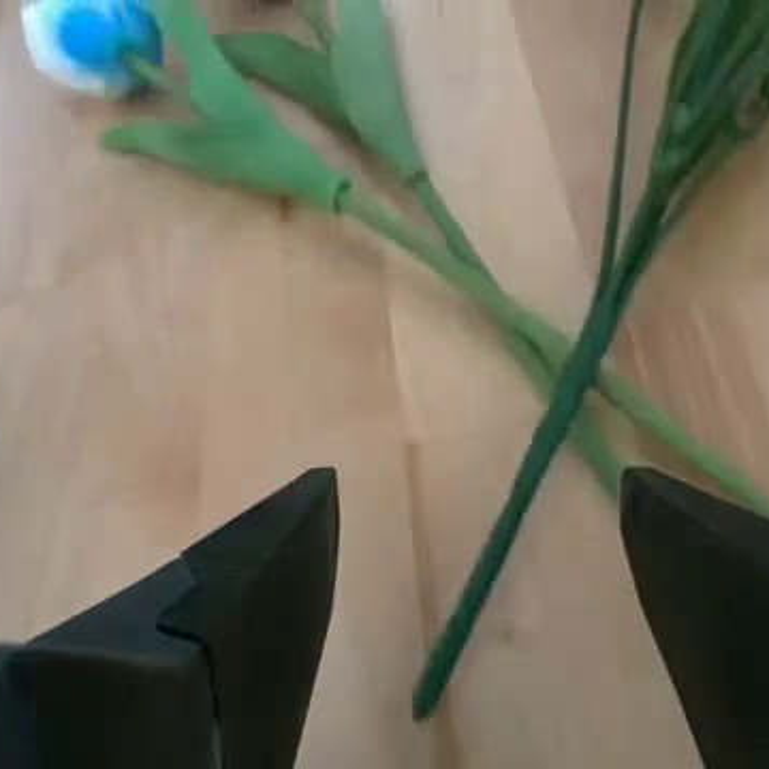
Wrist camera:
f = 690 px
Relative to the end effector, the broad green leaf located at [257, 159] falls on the left.
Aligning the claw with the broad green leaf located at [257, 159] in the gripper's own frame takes 0.053 meters to the left and 0.051 meters up.
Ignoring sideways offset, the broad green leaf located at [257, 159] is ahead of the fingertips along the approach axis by 0.097 meters.
